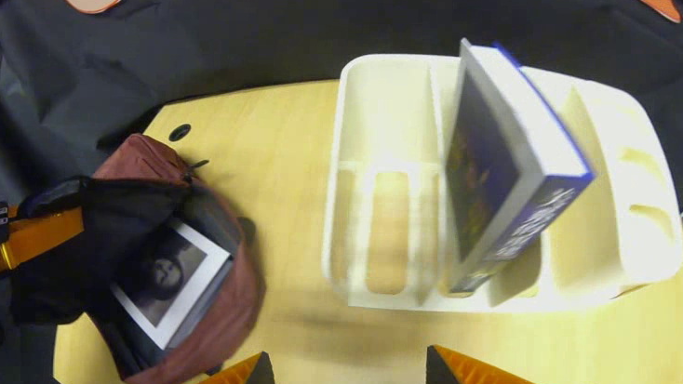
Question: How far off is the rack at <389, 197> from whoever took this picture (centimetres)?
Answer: About 38.4 centimetres

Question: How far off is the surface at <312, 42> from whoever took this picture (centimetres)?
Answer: About 43.5 centimetres

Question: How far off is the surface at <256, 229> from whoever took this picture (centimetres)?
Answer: About 39.6 centimetres

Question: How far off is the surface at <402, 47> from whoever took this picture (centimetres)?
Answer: About 43.1 centimetres

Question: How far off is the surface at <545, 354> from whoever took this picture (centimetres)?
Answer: About 24.0 centimetres

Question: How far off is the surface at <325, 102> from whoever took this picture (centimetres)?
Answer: About 52.9 centimetres

